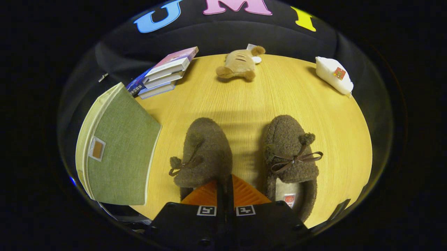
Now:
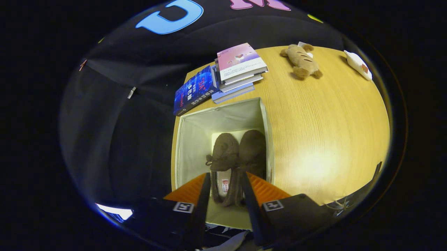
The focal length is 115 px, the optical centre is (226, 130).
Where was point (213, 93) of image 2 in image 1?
[142, 89]
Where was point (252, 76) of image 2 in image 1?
[170, 75]
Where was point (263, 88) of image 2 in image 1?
[181, 88]
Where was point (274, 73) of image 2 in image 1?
[202, 75]
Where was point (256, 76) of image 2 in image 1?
[175, 75]
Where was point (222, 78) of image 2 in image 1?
[147, 75]
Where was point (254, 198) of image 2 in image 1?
on the gripper
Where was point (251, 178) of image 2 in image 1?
on the gripper
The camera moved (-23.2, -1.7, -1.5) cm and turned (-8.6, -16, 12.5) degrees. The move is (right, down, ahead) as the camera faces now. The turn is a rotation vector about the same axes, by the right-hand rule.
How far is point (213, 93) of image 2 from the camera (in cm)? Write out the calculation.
Match in image 1: (142, 89)
Lens distortion: too large to triangulate
Depth ≈ 41.3 cm
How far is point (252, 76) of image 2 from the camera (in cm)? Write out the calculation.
Match in image 1: (170, 75)
Lens distortion: too large to triangulate
Depth ≈ 33.9 cm
